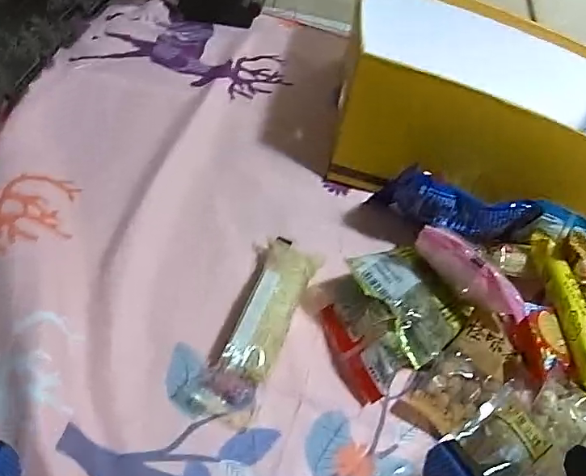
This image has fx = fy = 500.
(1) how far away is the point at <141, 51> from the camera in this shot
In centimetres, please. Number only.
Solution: 50.3
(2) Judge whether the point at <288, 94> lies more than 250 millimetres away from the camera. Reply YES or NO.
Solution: YES
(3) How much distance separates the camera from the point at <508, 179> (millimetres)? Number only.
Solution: 370
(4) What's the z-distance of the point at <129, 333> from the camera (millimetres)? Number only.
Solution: 292
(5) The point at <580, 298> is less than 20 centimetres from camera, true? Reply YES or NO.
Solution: NO
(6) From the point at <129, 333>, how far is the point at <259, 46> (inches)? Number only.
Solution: 15.2
